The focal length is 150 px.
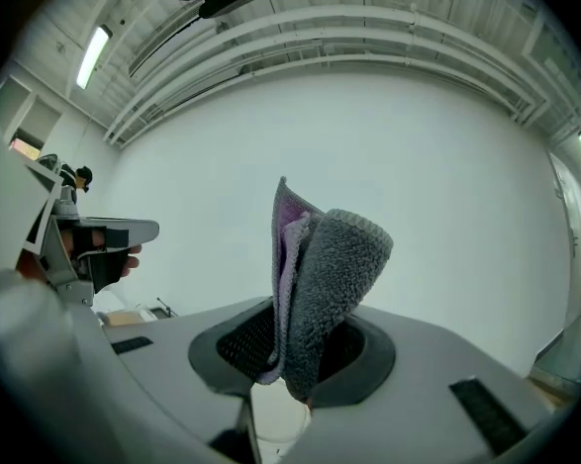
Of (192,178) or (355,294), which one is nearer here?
(355,294)

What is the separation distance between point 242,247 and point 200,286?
32.5 cm

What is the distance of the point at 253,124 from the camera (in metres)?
0.86

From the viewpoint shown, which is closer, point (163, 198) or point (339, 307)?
point (339, 307)

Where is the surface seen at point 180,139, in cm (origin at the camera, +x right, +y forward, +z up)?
(-102.5, 105.9, 83.3)

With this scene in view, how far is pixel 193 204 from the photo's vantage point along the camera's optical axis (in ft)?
2.73

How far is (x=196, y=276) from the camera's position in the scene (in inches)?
28.45

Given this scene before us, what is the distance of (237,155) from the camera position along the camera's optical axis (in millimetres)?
829

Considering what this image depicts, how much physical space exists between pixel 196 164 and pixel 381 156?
117.1 cm

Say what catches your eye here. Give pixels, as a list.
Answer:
- cloth [320, 270]

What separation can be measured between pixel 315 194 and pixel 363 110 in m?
0.66

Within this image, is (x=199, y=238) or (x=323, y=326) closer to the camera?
(x=323, y=326)

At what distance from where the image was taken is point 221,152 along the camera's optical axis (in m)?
0.87

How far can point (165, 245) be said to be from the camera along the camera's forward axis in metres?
0.83

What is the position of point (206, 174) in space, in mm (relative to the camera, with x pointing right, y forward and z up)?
(-550, 861, 367)

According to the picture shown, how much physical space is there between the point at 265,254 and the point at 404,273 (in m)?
0.58

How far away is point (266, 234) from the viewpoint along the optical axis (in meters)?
0.67

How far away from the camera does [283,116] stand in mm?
816
